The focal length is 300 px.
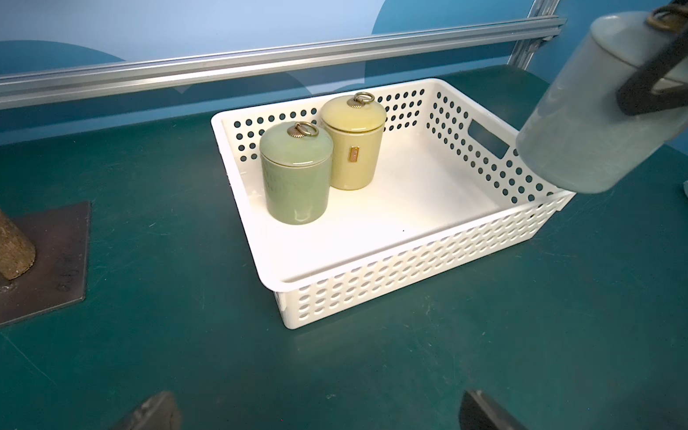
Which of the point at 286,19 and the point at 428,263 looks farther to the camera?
the point at 286,19

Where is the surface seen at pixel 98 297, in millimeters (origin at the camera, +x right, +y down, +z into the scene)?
(-235, 73, 259)

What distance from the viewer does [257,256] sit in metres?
0.21

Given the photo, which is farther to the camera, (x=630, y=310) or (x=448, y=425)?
(x=630, y=310)

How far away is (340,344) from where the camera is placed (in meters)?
0.26

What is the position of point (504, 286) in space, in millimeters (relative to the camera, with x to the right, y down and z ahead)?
(164, 70, 318)

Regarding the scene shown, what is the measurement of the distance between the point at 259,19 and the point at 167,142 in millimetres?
234

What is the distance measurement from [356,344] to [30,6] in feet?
1.80

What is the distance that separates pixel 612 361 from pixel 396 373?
7.75 inches

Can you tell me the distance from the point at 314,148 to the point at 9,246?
29.5 cm

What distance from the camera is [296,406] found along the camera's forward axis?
22.1 centimetres

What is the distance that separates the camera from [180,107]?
0.49 metres

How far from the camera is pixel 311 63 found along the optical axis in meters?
0.51

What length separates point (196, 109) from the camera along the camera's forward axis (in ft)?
1.64

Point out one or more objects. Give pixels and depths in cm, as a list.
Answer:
- basket (405, 270): 27.4 cm
- pale blue tea canister (588, 139): 21.3 cm

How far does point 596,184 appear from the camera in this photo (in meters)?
0.23

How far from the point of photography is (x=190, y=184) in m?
0.37

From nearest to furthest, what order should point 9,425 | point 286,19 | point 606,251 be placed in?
point 9,425
point 606,251
point 286,19
